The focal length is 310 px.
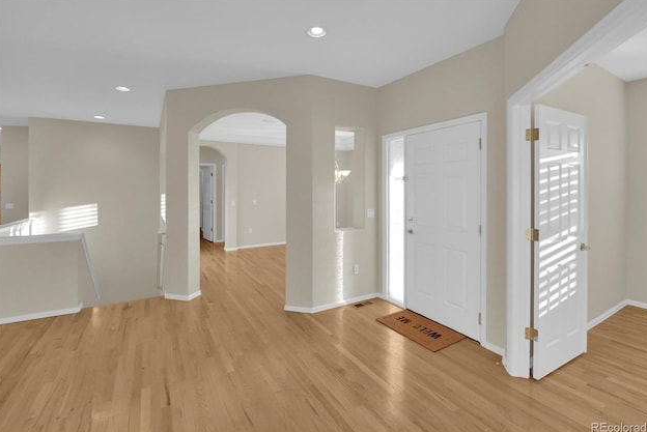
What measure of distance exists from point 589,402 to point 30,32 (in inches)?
196

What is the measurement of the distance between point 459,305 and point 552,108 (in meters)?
1.85

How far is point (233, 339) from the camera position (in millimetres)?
2900

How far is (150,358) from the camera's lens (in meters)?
2.55

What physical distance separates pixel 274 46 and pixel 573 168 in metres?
2.68

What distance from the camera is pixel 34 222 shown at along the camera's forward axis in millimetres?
5456

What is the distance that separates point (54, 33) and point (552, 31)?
363 centimetres

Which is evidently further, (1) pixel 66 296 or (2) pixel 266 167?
(2) pixel 266 167

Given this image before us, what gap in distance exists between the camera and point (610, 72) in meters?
3.25

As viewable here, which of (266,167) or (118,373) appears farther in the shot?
(266,167)

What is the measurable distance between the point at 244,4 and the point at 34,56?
241cm

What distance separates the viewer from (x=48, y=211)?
5.61m

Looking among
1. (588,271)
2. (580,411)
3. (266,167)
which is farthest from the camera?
(266,167)

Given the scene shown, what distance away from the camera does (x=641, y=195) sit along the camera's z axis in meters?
3.54

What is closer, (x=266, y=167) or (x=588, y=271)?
(x=588, y=271)

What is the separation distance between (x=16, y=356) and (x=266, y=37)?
11.1ft

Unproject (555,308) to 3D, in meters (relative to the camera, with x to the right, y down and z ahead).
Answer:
(1.74, 0.69, 2.30)

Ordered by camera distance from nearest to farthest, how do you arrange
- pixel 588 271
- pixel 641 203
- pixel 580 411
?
pixel 580 411 < pixel 588 271 < pixel 641 203

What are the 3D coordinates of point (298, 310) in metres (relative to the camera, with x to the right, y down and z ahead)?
(-0.29, 1.09, 3.57)

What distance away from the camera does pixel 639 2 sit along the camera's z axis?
102cm

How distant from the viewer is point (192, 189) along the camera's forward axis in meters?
3.98

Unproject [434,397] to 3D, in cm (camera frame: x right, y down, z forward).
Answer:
(74, 120, 204)

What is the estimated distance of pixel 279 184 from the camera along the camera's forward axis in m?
8.17
